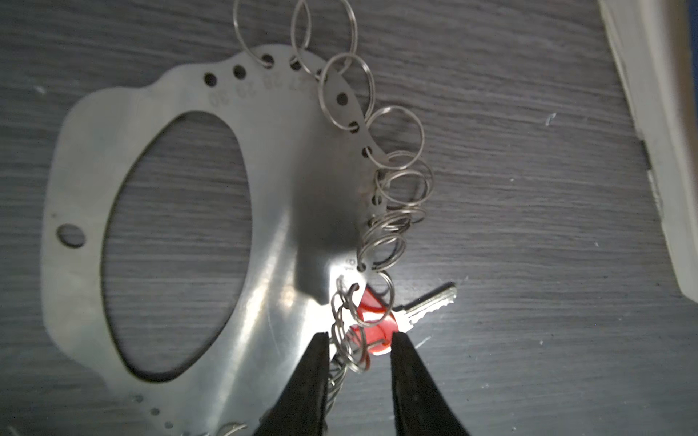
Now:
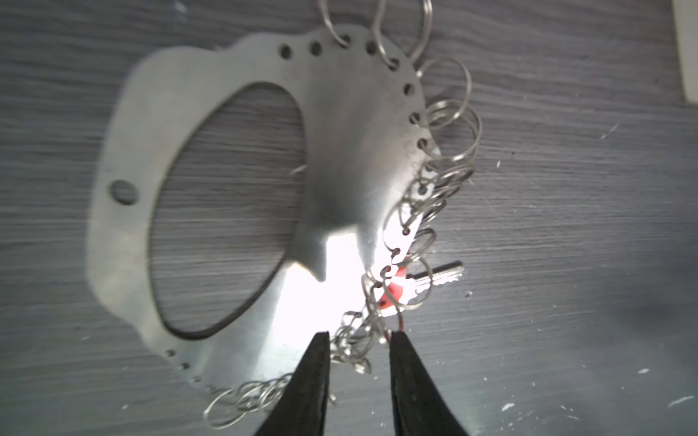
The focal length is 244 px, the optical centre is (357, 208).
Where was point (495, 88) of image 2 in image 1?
[541, 300]
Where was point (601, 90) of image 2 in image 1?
[617, 292]
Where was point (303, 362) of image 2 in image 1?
on the gripper
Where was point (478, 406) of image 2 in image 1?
out of view
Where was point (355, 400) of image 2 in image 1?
out of view
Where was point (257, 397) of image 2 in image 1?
out of view
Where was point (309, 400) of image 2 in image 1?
on the gripper
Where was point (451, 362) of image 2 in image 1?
out of view
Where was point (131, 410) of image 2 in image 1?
out of view
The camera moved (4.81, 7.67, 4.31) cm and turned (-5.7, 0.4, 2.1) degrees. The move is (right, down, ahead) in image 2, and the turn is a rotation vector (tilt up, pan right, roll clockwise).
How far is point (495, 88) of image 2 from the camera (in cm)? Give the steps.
Same point in image 1: (541, 300)
Lens distortion: small, but non-square pixels can throw off triangulation
Depth ≈ 9.9 cm
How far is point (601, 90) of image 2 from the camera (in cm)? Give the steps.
Same point in image 1: (617, 292)
Lens distortion: small, but non-square pixels can throw off triangulation
Depth ≈ 10.9 cm
